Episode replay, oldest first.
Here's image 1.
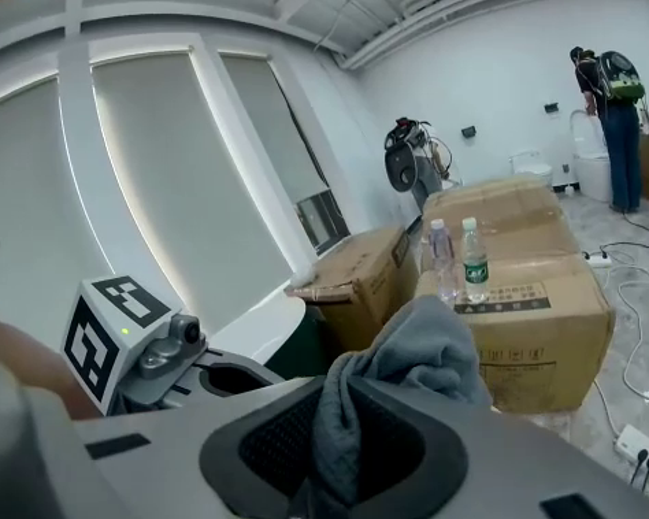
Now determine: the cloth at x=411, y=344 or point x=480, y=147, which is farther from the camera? Point x=480, y=147
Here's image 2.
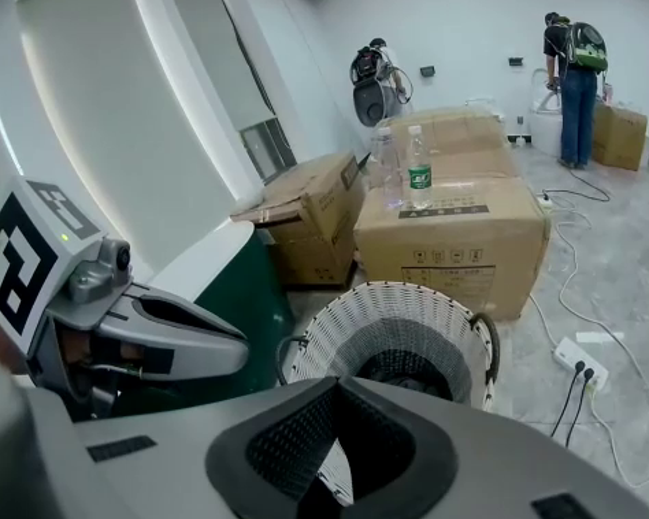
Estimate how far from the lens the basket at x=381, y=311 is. 53.8 centimeters
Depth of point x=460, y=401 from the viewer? 36.2 centimeters
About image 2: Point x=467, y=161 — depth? 63.6 centimeters
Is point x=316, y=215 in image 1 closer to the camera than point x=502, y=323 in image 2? No
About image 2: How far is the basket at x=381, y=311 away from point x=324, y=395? 48.2 centimeters
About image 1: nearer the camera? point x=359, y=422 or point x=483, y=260 Point x=359, y=422
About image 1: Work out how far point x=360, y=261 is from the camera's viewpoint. 92.2 centimeters
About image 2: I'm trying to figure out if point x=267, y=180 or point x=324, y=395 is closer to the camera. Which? Point x=324, y=395
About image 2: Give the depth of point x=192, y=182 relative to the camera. 116.2 centimeters
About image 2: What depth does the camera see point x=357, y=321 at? 53.6 centimeters
